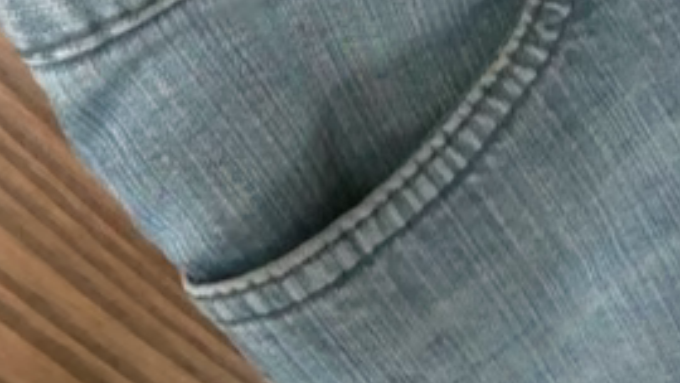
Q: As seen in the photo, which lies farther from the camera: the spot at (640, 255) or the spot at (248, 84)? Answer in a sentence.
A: Ranking the spot at (640, 255) and the spot at (248, 84) by depth, the farther comes out as the spot at (640, 255).
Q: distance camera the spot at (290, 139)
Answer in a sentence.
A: In this image, the depth of the spot at (290, 139) is roughly 0.153 m.
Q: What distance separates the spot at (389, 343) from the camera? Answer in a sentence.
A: The z-distance from the camera to the spot at (389, 343) is 0.169 m.
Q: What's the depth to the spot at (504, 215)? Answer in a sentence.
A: In this image, the depth of the spot at (504, 215) is roughly 0.162 m.
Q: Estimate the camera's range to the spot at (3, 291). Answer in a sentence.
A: The camera is separated from the spot at (3, 291) by 0.170 m.
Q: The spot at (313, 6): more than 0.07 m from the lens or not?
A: yes
